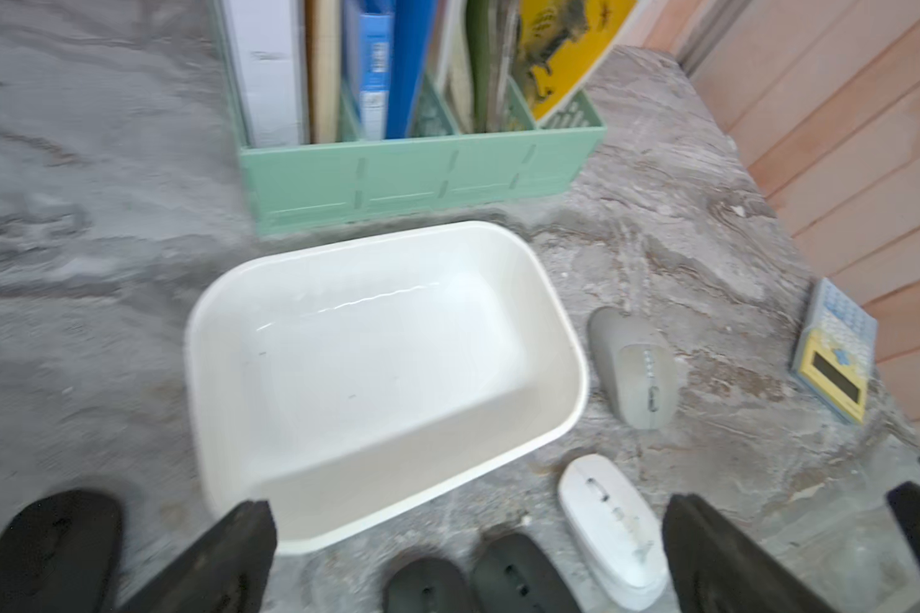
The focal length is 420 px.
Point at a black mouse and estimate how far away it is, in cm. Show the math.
Location: (427, 597)
Opposite edges: (383, 598), (470, 598)
Size in the image = 470 − 383 = 87 px
Physical size ≈ 5.3 cm
Distance from the camera = focal length × physical size / size in the image = 420 × 5.3 / 87 = 25.6 cm
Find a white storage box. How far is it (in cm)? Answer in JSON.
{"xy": [386, 364], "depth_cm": 32.6}
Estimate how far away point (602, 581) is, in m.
0.302
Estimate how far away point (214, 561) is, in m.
0.074
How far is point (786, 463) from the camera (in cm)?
39.8
